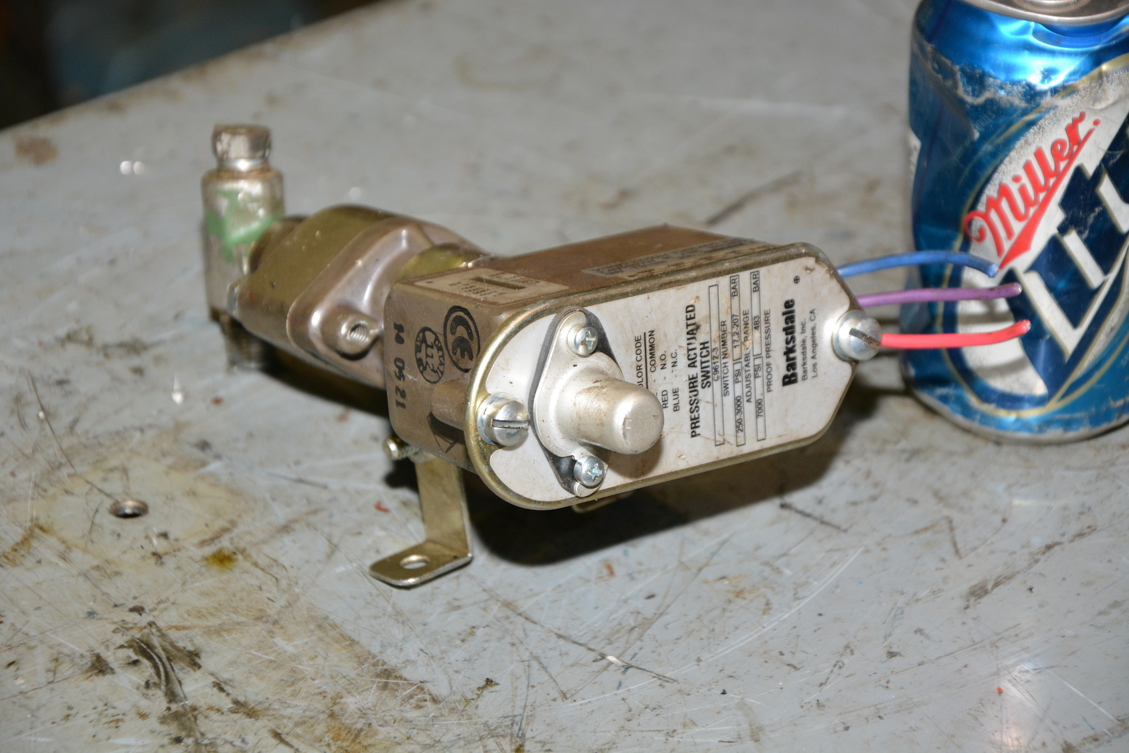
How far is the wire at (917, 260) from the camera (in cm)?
105.7
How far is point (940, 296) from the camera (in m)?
1.063
